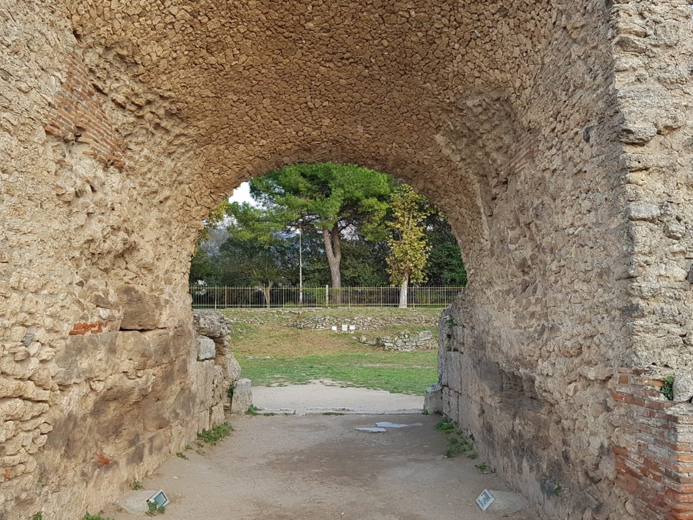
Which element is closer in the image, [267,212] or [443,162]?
[443,162]

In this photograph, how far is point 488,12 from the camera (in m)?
5.24

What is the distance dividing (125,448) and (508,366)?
3810 millimetres

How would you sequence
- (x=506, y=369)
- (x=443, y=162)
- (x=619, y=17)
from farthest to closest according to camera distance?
1. (x=443, y=162)
2. (x=506, y=369)
3. (x=619, y=17)

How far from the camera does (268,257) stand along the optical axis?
30.1 meters

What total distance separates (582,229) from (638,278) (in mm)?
767

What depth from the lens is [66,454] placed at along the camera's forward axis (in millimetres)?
4512

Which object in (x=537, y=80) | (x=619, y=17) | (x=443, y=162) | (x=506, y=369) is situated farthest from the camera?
(x=443, y=162)

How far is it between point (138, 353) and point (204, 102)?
2.67 metres

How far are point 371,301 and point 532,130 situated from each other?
70.0 feet

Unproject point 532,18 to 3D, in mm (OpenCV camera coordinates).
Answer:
(1544, -1999, 4883)

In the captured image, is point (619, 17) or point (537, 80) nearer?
point (619, 17)

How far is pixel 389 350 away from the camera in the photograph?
845 inches

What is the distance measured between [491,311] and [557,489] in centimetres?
237

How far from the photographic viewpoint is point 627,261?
3.69 m

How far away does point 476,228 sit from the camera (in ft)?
23.6

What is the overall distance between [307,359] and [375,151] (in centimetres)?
1249

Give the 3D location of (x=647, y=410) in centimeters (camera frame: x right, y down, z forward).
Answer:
(177, 88, 342)

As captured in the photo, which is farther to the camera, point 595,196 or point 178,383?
point 178,383

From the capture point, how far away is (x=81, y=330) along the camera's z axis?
4.84 m

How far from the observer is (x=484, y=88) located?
225 inches

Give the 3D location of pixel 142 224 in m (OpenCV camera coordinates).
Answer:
(-2.12, -0.37, 6.12)

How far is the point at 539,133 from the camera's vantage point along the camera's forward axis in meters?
5.09
